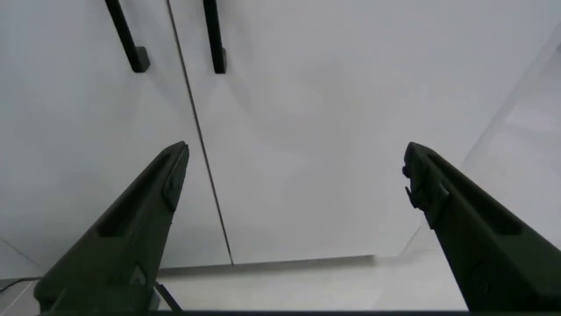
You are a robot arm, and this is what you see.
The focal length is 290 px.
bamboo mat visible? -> No.
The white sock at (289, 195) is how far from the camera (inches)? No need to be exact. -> I can't see the white sock here.
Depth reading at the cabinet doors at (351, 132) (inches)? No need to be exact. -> It's about 15 inches away.
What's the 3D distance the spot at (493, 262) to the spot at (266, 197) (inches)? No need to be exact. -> They're about 16 inches apart.
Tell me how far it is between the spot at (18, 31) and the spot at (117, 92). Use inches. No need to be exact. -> Looks like 4 inches.
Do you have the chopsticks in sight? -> No.
